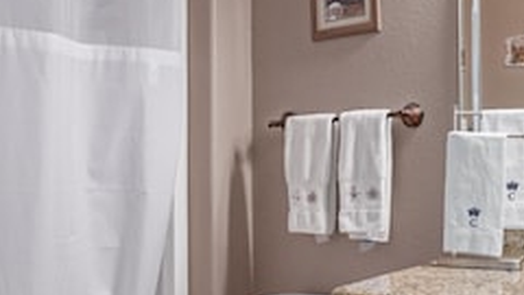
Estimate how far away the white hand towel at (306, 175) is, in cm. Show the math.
Edge pixels: (309, 114), (310, 235)
Real size ≈ 36.2 cm
Size in pixels = sqrt((310 - 309)^2 + (235 - 114)^2) = 121 px
Focal length ≈ 640 px
Distance = focal length * real size / size in pixels = 640 * 36.2 / 121 = 191.5 cm
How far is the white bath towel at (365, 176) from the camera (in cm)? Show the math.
Edge pixels: (365, 109), (365, 242)
Real size ≈ 37.4 cm
Size in pixels = 242 - 109 = 133 px
Distance = focal length * real size / size in pixels = 640 * 37.4 / 133 = 180.0 cm
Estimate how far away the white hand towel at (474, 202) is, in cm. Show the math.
Edge pixels: (477, 131), (473, 256)
Real size ≈ 29.8 cm
Size in pixels = sqrt((477 - 473)^2 + (256 - 131)^2) = 125 px
Distance = focal length * real size / size in pixels = 640 * 29.8 / 125 = 152.6 cm
